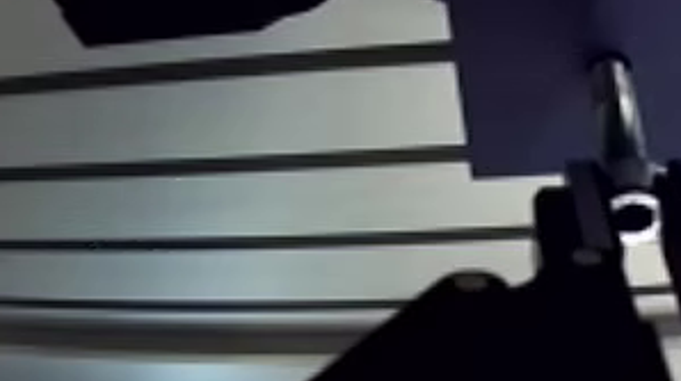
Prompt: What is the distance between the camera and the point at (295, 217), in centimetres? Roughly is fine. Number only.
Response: 37

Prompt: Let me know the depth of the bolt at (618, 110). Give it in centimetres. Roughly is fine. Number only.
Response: 18

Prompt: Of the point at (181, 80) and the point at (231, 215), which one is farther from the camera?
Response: point at (231, 215)

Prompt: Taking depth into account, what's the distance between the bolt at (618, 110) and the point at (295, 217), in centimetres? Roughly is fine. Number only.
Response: 21

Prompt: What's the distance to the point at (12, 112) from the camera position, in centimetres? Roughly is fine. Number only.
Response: 34

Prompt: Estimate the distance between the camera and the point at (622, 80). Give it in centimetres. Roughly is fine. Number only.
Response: 19

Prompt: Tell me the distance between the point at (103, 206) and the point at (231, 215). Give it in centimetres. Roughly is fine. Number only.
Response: 6

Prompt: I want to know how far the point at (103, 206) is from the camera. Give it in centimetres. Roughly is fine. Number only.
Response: 38

